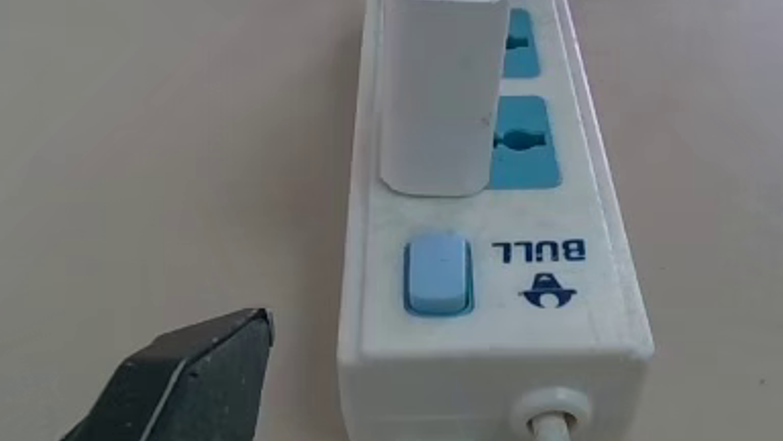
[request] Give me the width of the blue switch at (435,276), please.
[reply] 13mm
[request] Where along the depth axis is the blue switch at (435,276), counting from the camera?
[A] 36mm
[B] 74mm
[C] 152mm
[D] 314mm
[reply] [C]
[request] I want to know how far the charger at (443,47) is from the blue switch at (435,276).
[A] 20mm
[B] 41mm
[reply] [B]
